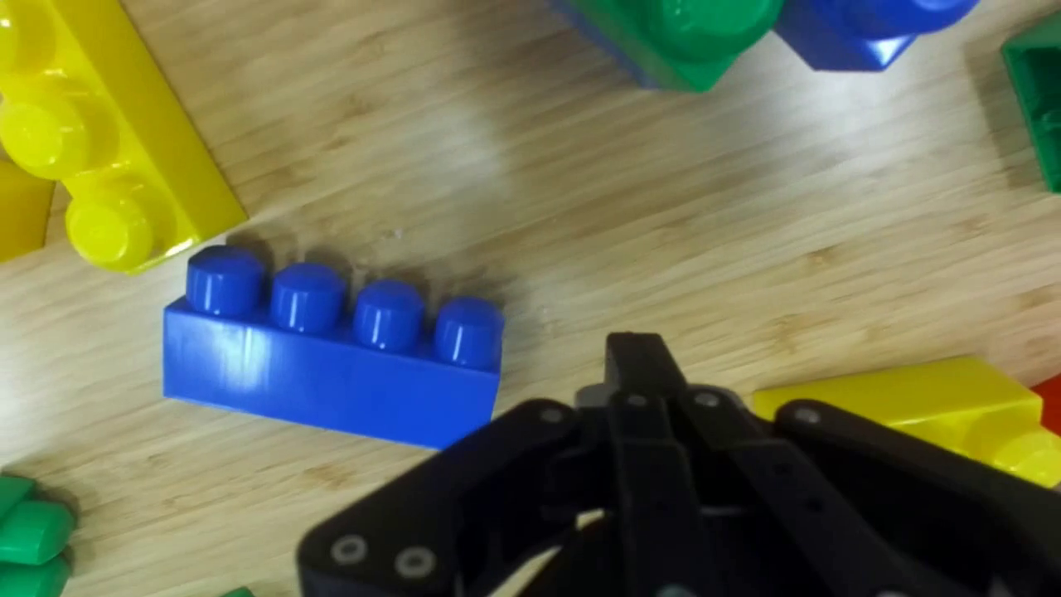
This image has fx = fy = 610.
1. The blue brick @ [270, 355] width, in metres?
Around 0.057 m
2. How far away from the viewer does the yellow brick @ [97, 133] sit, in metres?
Around 0.186 m
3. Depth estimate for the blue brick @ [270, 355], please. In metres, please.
Around 0.228 m
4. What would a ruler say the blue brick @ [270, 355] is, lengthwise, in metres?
Around 0.125 m
